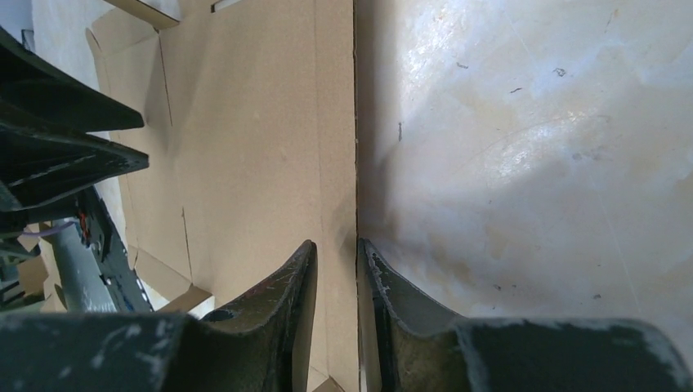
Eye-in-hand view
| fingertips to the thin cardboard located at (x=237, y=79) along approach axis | 98 millimeters. |
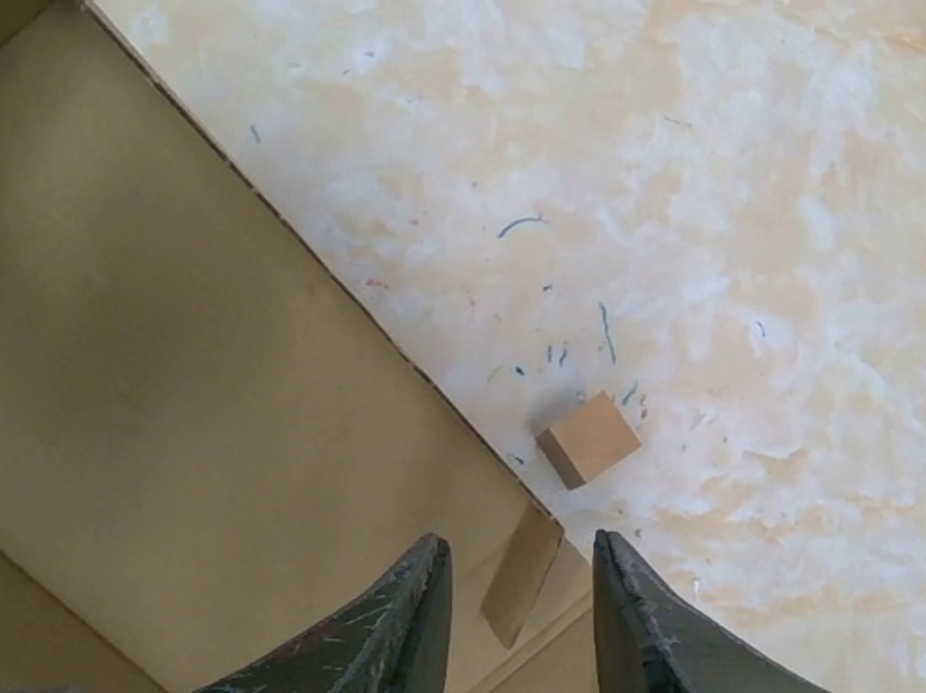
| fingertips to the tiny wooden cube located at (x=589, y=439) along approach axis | 97 millimeters. |
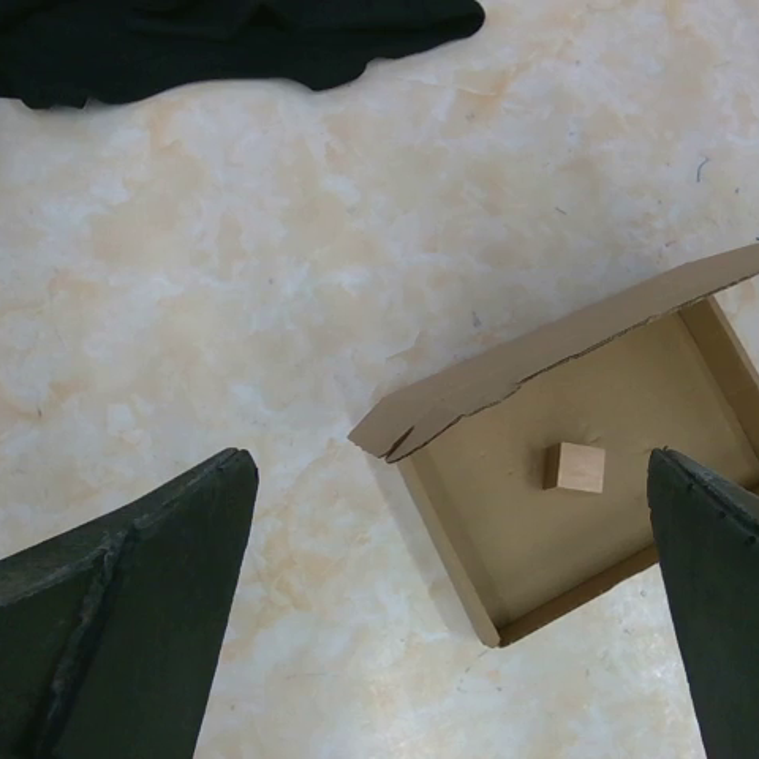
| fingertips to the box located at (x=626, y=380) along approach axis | 178 millimeters. |
